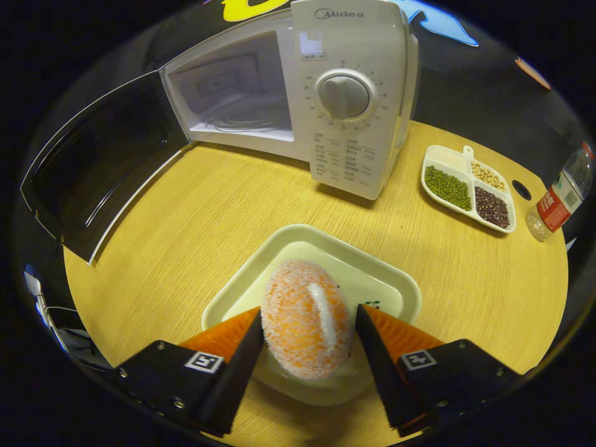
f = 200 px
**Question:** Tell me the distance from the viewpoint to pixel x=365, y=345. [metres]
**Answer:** Around 0.102 m

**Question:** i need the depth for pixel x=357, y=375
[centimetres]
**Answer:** Around 10.6 cm

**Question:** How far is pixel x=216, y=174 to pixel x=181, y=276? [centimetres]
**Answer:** Around 17.8 cm

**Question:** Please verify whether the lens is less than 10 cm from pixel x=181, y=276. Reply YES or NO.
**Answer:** NO

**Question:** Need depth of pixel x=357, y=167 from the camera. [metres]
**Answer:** Around 0.167 m

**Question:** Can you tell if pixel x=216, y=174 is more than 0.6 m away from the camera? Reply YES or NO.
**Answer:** NO

